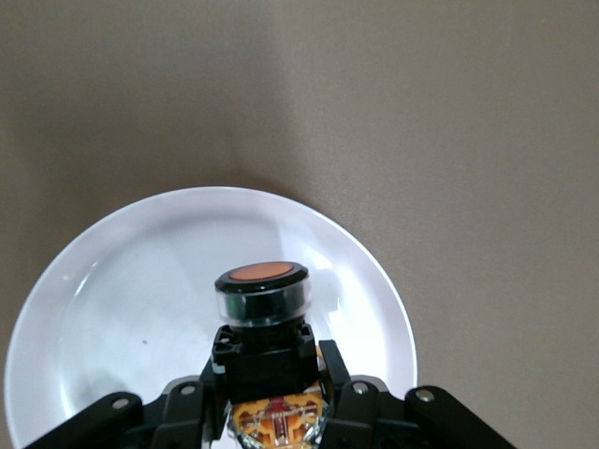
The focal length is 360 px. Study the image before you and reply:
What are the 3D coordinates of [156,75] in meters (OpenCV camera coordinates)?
(-0.064, -0.067, 0.159)

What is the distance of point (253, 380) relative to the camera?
0.12 metres

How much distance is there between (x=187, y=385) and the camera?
4.61 inches

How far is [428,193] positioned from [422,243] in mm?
25

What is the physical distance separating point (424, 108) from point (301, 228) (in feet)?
0.27

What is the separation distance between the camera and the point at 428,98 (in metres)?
0.17

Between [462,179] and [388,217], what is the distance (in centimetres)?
4.2

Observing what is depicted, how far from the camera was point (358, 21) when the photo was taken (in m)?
0.17

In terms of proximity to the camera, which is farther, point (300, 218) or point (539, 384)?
point (539, 384)

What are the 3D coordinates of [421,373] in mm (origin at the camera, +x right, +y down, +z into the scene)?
(61, 75, 183)

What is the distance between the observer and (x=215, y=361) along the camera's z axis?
12.4 centimetres

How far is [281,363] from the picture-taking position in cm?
12.2

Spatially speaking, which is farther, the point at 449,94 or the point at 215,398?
the point at 449,94

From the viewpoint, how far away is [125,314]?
0.16 m

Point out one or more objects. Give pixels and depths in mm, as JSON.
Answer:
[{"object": "switch", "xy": [262, 323], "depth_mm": 123}, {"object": "plate", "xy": [112, 280], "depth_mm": 159}]

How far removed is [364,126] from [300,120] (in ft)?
0.10

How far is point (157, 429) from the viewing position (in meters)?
0.09

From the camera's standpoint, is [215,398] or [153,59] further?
[153,59]
